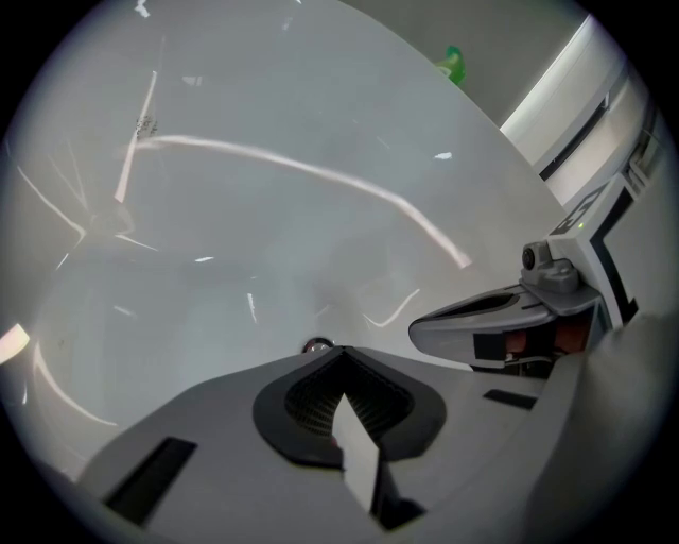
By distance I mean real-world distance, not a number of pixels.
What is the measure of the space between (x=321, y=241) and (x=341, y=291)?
0.096 m

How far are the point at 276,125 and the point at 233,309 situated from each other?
0.254 meters

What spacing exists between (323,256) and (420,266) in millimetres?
175

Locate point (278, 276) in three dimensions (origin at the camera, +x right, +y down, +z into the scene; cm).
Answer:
(-9.7, 1.1, 24.1)

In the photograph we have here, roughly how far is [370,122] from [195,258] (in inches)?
11.69

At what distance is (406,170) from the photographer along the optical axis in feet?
0.694

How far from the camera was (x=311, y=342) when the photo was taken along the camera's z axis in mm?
260

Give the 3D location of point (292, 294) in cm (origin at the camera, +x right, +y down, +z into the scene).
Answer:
(-7.8, 4.1, 25.4)

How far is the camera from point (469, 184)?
202mm

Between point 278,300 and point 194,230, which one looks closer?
point 194,230

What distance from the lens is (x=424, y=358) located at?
0.968 ft

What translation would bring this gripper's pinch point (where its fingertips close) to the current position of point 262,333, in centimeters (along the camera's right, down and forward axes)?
(-12.8, 4.4, 11.4)

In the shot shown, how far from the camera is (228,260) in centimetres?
19.8

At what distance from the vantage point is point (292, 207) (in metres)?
0.221

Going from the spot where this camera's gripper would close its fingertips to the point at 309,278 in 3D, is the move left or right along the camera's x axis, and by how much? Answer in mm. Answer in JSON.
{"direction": "left", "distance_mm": 60}

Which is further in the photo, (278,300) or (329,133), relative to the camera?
(278,300)

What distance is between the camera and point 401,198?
0.781ft

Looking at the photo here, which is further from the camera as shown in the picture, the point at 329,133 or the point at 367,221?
the point at 367,221

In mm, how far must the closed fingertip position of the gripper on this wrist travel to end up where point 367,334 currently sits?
209

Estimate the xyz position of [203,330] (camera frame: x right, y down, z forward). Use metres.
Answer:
(-0.200, 0.089, 0.183)

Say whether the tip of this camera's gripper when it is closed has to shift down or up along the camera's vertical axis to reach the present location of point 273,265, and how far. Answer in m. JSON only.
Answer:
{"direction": "up", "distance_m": 0.061}

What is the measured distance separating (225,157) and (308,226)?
151 mm

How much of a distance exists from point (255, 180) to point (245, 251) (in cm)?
10.0

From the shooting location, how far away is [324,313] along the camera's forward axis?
27.6 cm

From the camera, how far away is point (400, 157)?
0.654 ft
